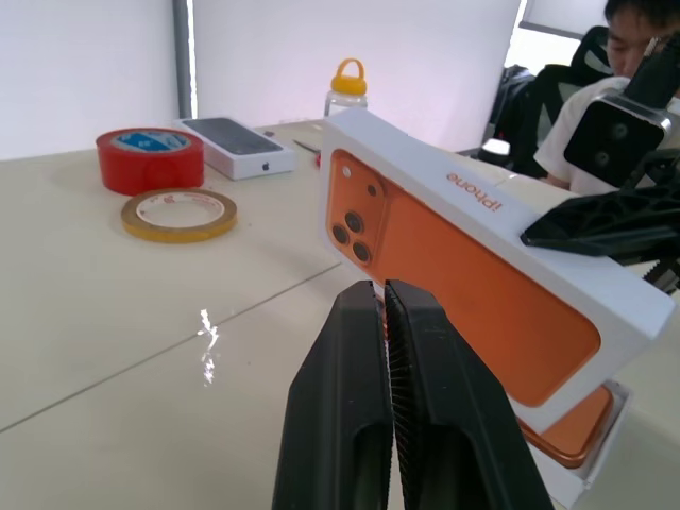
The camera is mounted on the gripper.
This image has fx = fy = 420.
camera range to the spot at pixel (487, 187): 19.5 cm.
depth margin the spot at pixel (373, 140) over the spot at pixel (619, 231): 5.5 cm.
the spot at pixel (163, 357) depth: 25.6 cm.
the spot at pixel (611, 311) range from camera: 14.7 cm.
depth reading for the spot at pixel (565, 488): 19.7 cm.
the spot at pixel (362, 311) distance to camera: 7.7 cm.
